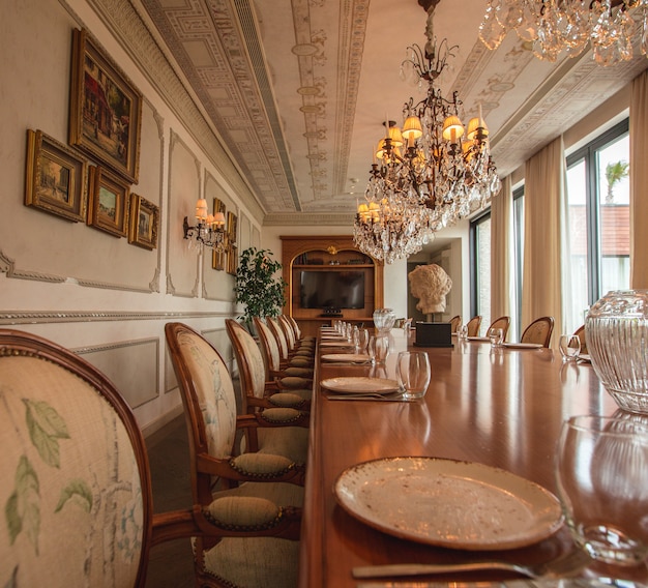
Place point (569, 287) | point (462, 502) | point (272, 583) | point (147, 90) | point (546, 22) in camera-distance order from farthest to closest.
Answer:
point (569, 287), point (147, 90), point (546, 22), point (272, 583), point (462, 502)

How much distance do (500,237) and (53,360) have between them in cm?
676

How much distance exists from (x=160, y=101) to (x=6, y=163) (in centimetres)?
186

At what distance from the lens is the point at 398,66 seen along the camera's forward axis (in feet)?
11.4

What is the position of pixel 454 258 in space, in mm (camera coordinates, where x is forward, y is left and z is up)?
(8859, -2616, 714)

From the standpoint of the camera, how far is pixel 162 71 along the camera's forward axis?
3.24 m

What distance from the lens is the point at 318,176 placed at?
6.25 metres

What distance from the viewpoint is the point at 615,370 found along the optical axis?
0.91 meters

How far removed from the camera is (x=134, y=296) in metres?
2.90

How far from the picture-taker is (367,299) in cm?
889

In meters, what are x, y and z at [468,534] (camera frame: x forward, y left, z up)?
(0.38, -0.13, -0.21)

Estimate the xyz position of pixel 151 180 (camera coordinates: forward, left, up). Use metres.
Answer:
(3.14, 1.22, 0.80)

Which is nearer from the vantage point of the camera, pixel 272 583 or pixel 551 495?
pixel 551 495

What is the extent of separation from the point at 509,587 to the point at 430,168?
294 centimetres

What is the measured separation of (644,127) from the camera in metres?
3.50

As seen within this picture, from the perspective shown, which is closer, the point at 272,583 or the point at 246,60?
the point at 272,583

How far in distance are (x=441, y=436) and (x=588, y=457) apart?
37 centimetres

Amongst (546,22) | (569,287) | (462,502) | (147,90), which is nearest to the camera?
(462,502)

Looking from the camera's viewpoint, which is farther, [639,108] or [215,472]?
[639,108]

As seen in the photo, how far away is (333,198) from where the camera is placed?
7.42 meters

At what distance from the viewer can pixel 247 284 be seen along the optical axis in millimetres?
6383

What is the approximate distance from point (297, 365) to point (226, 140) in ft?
10.3

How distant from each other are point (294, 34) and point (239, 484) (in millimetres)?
2924
